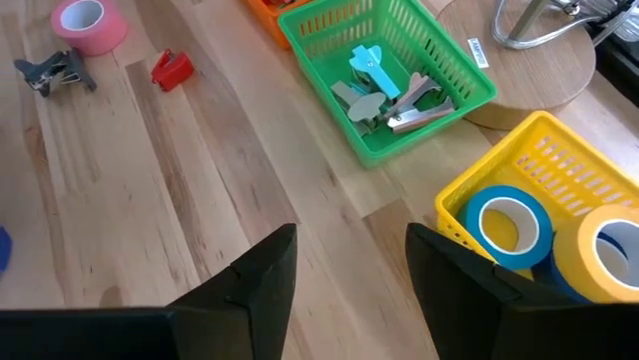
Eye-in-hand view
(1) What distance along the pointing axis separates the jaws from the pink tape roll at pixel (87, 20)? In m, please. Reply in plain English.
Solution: Depth-wise, along the approach, the pink tape roll at pixel (87, 20) lies in front of the fingers by 0.272 metres.
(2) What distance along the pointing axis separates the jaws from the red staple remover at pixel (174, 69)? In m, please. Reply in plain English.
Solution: Depth-wise, along the approach, the red staple remover at pixel (174, 69) lies in front of the fingers by 0.223 metres.
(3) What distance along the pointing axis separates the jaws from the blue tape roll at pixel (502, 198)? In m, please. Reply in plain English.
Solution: Depth-wise, along the approach, the blue tape roll at pixel (502, 198) lies in front of the fingers by 0.123 metres.
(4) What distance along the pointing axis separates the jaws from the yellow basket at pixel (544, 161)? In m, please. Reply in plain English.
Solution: Depth-wise, along the approach, the yellow basket at pixel (544, 161) lies in front of the fingers by 0.139 metres.
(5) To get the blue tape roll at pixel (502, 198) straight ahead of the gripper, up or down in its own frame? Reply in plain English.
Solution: To aim directly at the blue tape roll at pixel (502, 198), the end effector must shift, in its own frame, down.
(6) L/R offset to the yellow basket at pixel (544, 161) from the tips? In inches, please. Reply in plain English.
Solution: The sideways correction needed to align the end effector with the yellow basket at pixel (544, 161) is 6.1 inches to the right.
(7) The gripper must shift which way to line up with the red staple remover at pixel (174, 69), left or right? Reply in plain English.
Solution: To center on the red staple remover at pixel (174, 69), the arm must translate left.
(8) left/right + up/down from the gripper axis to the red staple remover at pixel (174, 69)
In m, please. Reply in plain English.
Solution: Aligning the claw with the red staple remover at pixel (174, 69) in gripper coordinates takes 0.155 metres to the left and 0.047 metres up.
